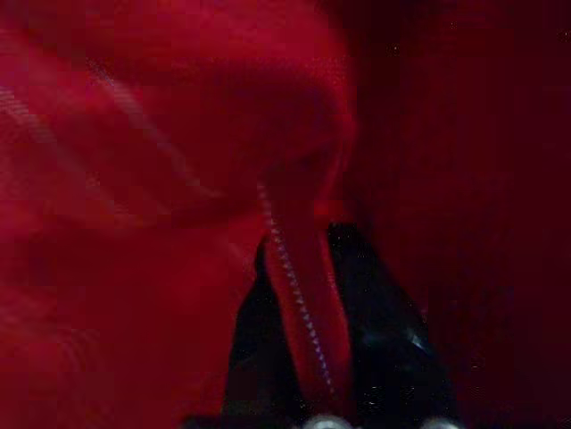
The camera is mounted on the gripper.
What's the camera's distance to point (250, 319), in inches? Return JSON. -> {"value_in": 2.4}
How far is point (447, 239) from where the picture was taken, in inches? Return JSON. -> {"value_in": 2.7}
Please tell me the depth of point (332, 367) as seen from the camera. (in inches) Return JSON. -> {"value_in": 2.2}
